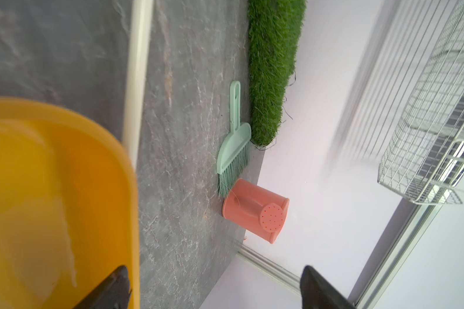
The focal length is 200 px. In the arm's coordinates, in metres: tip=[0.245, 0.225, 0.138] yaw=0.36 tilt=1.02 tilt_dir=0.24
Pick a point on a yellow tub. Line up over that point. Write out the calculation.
Yellow tub: pixel (34, 231)
Where the gripper would land: (76, 185)
Gap right in the picture ≈ -0.034 m
Gap up in the picture ≈ -0.013 m
Picture right, in the arm's axes = (cos(yaw), sin(yaw)) = (cos(0.36), sin(0.36)) = (0.936, 0.352)
Picture up, in the arm's axes = (-sin(yaw), cos(yaw)) = (-0.352, 0.936)
Move = gap right * picture right + gap up * picture up = -0.034 * (0.936, 0.352) + (-0.013) * (-0.352, 0.936) = (-0.027, -0.024) m
New position = tip + move = (0.245, 0.225) + (-0.027, -0.024) = (0.218, 0.201) m
Length of the move = sqrt((-0.027)^2 + (-0.024)^2) = 0.036 m
Lined up before moving (within 0.02 m)? 0.036 >= 0.02, so no
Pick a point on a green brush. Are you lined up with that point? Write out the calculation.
Green brush: pixel (233, 156)
Where the gripper would land: (76, 185)
Gap right in the picture ≈ 0.248 m
Gap up in the picture ≈ -0.088 m (measured in the arm's xy plane; from this camera angle, the point appears above the landing spot)
Picture right, in the arm's axes = (cos(yaw), sin(yaw)) = (cos(0.36), sin(0.36)) = (0.936, 0.352)
Picture up, in the arm's axes = (-sin(yaw), cos(yaw)) = (-0.352, 0.936)
Move = gap right * picture right + gap up * picture up = 0.248 * (0.936, 0.352) + (-0.088) * (-0.352, 0.936) = (0.263, 0.005) m
New position = tip + move = (0.245, 0.225) + (0.263, 0.005) = (0.508, 0.230) m
Length of the move = sqrt(0.263^2 + 0.005^2) = 0.263 m
Lined up (within 0.02 m)? 0.263 >= 0.02, so no
